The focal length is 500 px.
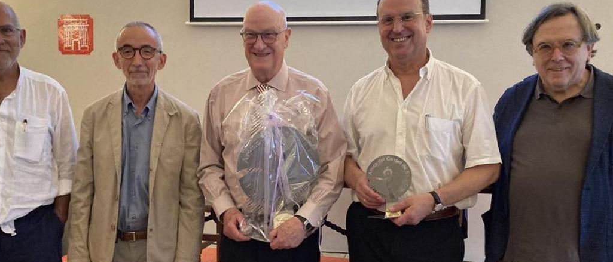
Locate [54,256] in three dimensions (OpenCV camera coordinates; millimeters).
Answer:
(-1092, 543, 2106)

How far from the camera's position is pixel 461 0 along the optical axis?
411 centimetres

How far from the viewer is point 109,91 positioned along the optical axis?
4.70 meters

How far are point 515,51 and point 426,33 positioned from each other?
2.57m

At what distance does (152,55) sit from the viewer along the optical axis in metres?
2.00

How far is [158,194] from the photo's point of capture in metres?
1.98

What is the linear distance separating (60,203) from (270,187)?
1.02m

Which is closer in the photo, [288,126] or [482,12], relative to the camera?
[288,126]

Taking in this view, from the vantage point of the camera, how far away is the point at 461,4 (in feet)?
13.5

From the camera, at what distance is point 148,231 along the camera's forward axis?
196 centimetres

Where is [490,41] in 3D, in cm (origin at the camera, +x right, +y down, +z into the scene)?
(150, -73, 414)

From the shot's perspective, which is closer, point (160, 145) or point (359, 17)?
point (160, 145)

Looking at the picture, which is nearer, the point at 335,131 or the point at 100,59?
the point at 335,131

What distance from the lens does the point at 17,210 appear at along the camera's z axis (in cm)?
201

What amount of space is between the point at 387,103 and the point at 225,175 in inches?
27.5

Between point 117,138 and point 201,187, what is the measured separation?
0.39 m

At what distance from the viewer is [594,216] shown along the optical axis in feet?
5.84

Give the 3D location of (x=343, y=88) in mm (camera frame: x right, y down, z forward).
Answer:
(321, -375, 4361)

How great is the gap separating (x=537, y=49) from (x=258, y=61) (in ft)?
3.40

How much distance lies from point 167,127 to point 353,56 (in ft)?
8.41

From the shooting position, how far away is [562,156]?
1.81 metres
